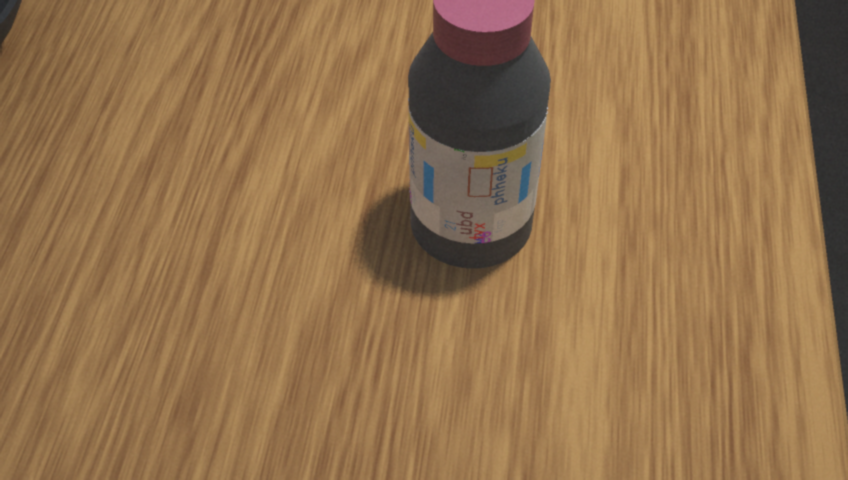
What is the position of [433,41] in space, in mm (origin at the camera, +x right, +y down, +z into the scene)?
(3, -61, 320)

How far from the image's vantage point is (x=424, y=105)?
32.4cm

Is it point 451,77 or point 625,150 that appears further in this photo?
point 625,150

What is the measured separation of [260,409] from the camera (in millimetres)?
341

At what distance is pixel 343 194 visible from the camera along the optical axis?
1.306 ft

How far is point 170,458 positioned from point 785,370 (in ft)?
0.67

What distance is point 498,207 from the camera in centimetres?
35.1

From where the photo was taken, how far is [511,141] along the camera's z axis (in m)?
0.33

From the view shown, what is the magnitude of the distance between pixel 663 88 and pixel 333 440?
0.21m

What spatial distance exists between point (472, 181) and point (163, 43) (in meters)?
0.18

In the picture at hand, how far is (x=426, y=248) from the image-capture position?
37.9 centimetres

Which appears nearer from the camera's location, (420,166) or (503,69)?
(503,69)

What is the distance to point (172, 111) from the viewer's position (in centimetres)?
42.5

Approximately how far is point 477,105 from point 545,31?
15.3 centimetres

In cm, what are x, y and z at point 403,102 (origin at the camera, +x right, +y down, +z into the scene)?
(-0.8, -5.7, 42.9)

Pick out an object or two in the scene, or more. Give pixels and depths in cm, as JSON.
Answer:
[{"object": "bottle", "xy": [476, 131], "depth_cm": 32.0}]

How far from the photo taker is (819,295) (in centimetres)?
36.9

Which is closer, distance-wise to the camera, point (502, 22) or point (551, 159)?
point (502, 22)
